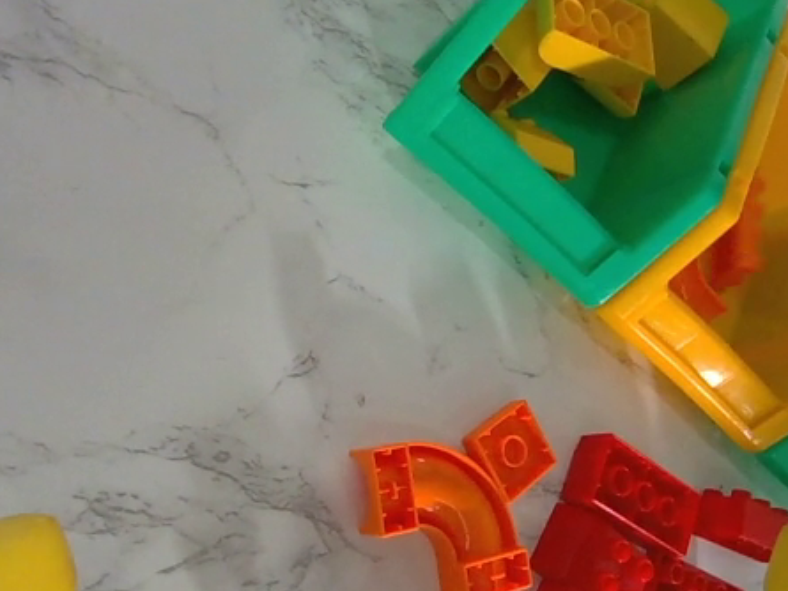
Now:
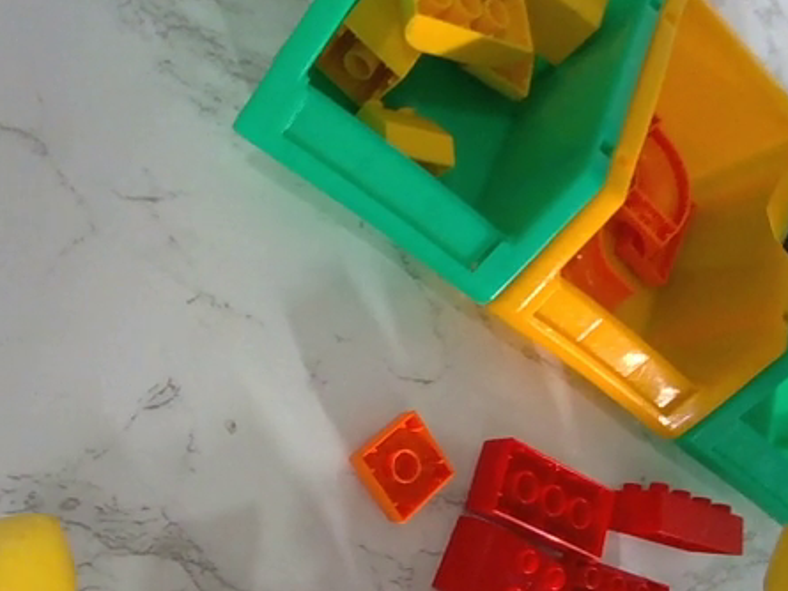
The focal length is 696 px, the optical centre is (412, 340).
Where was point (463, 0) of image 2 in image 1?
[594, 21]
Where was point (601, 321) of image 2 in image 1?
[700, 333]
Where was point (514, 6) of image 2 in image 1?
[640, 30]
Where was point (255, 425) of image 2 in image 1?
[381, 401]
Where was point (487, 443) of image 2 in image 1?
[585, 437]
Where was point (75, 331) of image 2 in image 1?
[233, 300]
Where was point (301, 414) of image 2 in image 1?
[421, 395]
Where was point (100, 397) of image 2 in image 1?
[251, 362]
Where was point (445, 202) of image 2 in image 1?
[569, 207]
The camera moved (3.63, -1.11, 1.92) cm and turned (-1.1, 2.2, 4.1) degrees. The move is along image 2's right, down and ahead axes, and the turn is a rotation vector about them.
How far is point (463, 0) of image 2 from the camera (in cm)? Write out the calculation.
Match in image 1: (594, 21)
Lens distortion: small
Corrected for the turn = (594, 21) rotated by (1.1, -2.2, -4.1) degrees = (544, -4)
Disparity in x = 544 - 463 = 81 px
Pixels from centre = 544 - 412 = 132 px
Depth = (focal length * move right - pixels from centre * move ahead) / disparity = (696 * 3.63 - 132 * 1.92) / 81 = (2526.48 - 253.44) / 81 = 2273.04 / 81 = 28.1 cm
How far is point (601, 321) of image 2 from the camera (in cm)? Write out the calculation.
Match in image 1: (700, 333)
Lens distortion: small
Corrected for the turn = (700, 333) rotated by (1.1, -2.2, -4.1) degrees = (668, 301)
Disparity in x = 668 - 601 = 67 px
Pixels from centre = 668 - 412 = 256 px
Depth = (focal length * move right - pixels from centre * move ahead) / disparity = (696 * 3.63 - 256 * 1.92) / 67 = (2526.48 - 491.52) / 67 = 2034.96 / 67 = 30.4 cm
